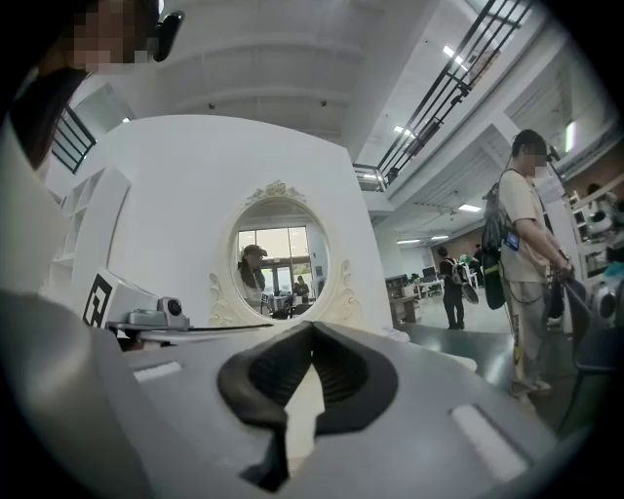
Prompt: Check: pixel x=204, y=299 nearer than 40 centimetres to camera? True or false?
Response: False

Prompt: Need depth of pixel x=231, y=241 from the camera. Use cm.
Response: About 62.2 centimetres from the camera.

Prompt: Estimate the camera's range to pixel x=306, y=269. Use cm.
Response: Depth: 69.8 centimetres.

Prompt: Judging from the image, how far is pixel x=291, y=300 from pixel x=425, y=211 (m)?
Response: That's roughly 4.061 metres.

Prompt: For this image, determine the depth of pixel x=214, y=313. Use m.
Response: Around 0.512 metres.

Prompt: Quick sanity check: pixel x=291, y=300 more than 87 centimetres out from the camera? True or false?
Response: False

